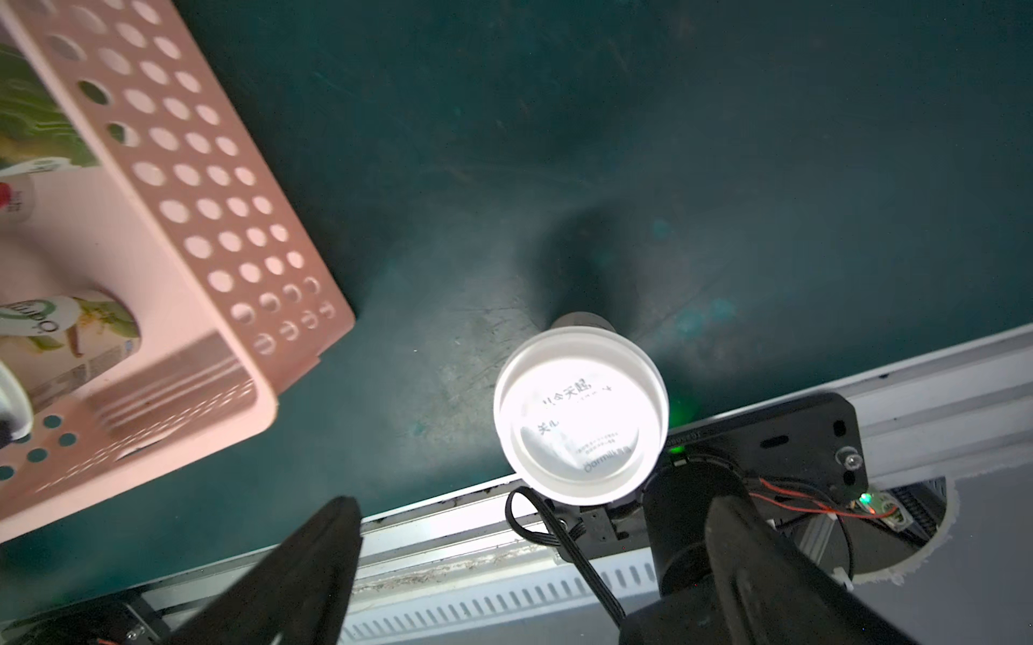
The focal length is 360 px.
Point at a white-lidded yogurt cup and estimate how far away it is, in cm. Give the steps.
Position in the image: (582, 410)
Opposite edges: (581, 326), (581, 505)
Size in the image = 505 - 326 = 179 px
Real size ≈ 7.1 cm
Distance from the camera = focal length × real size / size in the image = 360 × 7.1 / 179 = 14.3 cm
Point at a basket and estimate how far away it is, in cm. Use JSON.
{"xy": [174, 224], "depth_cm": 13.6}
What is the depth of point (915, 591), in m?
0.24
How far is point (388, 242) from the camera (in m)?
0.21
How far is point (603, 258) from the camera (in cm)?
19.9
